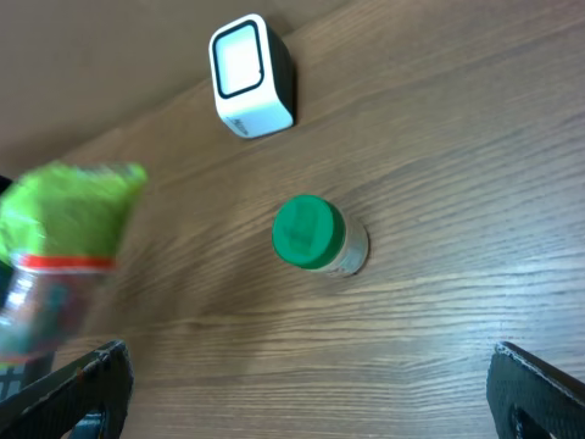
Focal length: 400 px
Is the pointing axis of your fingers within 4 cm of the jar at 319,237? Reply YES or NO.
NO.

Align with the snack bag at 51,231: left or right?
left

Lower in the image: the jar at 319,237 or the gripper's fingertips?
In the image, the gripper's fingertips appear lower than the jar at 319,237.

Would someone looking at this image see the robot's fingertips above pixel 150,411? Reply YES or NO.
YES.

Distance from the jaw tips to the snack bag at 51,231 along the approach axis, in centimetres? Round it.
Looks like 14 cm.

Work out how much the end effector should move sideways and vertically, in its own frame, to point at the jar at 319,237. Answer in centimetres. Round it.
You'd move 1 cm right and 9 cm down.

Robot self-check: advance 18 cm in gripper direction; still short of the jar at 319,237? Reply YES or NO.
YES.

